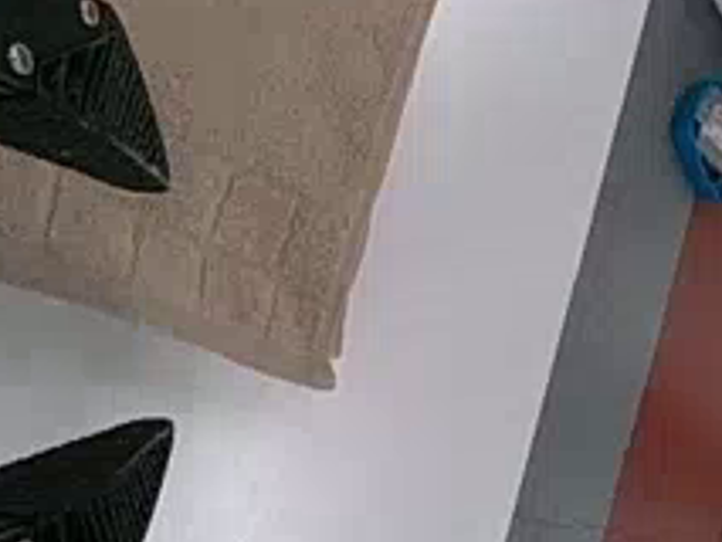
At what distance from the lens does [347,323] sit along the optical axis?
1.052 feet

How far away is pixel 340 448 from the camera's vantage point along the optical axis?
32.3 centimetres

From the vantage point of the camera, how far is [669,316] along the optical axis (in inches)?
81.99

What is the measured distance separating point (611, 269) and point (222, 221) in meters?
1.733

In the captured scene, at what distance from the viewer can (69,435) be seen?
252mm

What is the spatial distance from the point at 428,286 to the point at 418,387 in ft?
0.160

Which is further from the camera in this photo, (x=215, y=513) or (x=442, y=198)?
(x=442, y=198)

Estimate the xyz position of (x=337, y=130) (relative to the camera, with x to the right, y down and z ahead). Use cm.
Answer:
(-0.9, -5.7, 30.3)

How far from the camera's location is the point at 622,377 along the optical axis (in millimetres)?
1944

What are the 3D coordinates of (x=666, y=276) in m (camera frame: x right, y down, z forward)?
(0.883, 0.015, 2.052)

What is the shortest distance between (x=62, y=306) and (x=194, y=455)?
2.91 inches

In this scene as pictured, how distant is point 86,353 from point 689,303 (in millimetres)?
2198

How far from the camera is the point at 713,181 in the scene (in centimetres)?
203.6

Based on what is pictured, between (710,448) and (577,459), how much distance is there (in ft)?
2.620

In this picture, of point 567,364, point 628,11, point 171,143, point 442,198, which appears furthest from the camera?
point 567,364

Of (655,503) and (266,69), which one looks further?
(655,503)

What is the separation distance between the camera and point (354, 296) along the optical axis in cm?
32.3

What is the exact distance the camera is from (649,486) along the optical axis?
6.888 feet

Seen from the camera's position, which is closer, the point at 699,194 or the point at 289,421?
the point at 289,421

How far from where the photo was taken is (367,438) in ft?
1.088

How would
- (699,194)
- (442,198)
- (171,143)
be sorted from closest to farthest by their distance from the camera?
(171,143) → (442,198) → (699,194)

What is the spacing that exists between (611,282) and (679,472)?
77.9 cm

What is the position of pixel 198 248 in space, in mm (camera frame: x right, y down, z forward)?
(-59, -8, 277)
